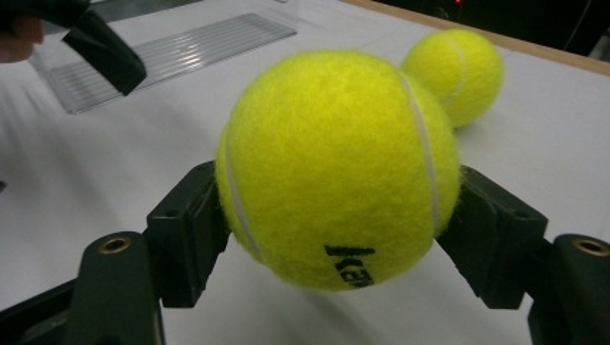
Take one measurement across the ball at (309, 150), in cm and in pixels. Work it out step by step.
Actual size ≈ 4.7 cm
Edges: (240, 99), (432, 240)
Size in the image = √((432 − 240)² + (240 − 99)²) = 238 px
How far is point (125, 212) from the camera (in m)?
0.172
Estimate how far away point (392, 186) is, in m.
0.051
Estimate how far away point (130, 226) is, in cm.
16.5
